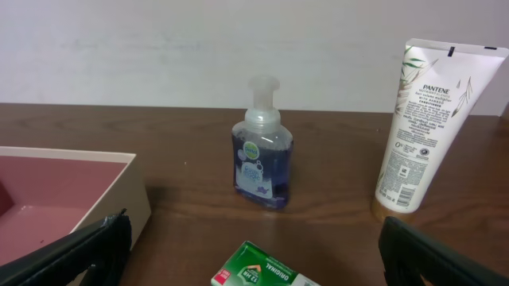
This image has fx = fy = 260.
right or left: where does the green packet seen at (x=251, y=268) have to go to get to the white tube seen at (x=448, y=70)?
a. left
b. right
b
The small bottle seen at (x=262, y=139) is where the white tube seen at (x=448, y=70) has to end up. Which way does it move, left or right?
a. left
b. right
a
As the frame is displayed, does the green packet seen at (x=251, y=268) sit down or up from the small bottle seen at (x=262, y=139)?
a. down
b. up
a
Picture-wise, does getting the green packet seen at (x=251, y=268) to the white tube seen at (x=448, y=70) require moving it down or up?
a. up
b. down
a
